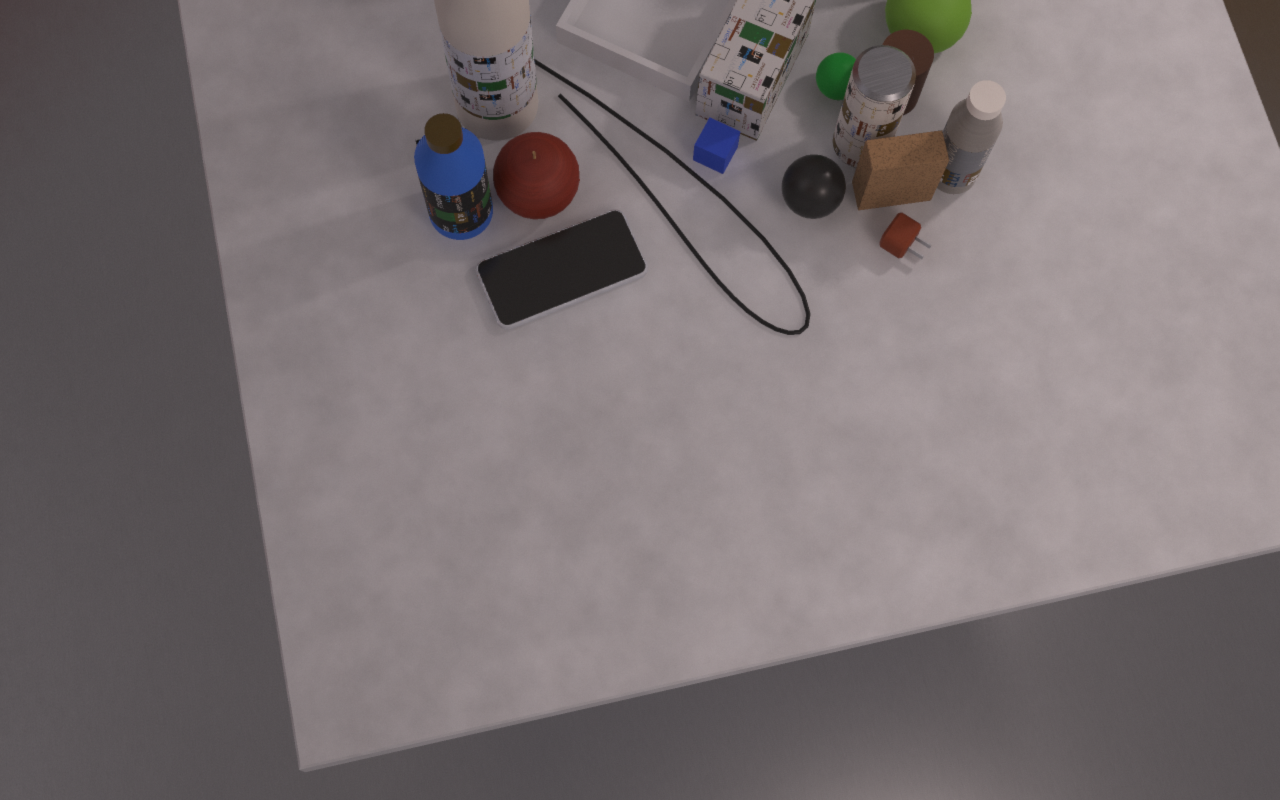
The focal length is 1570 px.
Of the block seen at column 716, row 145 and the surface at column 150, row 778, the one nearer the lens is the block seen at column 716, row 145.
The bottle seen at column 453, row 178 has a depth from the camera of 1.3 m.
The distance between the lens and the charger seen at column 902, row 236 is 1.4 m.
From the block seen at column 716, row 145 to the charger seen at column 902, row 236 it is 0.2 m.
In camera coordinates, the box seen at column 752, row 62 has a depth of 1.4 m.
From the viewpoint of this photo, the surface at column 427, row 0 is 1.5 m away.
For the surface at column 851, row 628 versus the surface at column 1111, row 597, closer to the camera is the surface at column 851, row 628.
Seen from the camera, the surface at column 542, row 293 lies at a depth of 1.4 m.
